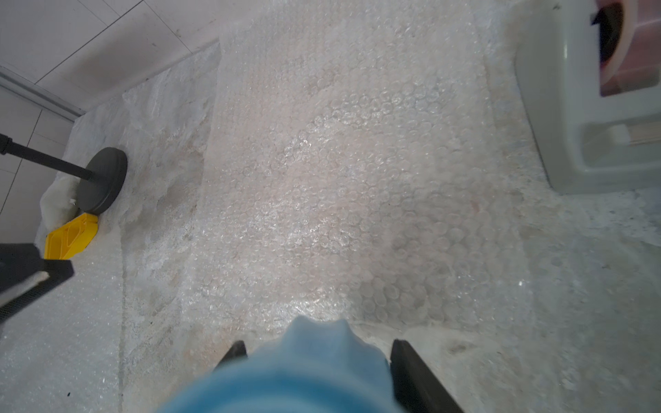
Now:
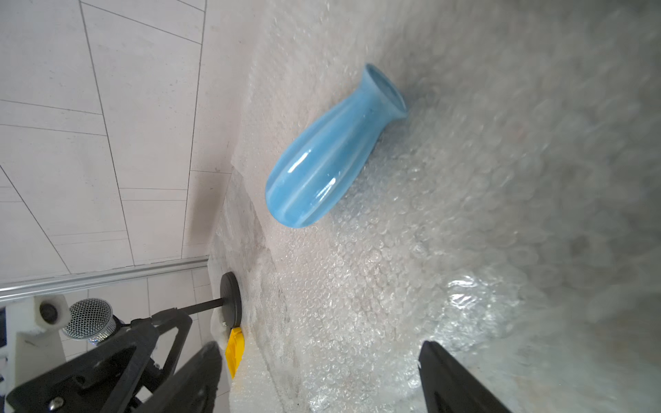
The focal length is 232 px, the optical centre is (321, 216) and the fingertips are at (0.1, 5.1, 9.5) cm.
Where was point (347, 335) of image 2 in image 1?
[263, 266]
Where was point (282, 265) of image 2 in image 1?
[211, 183]
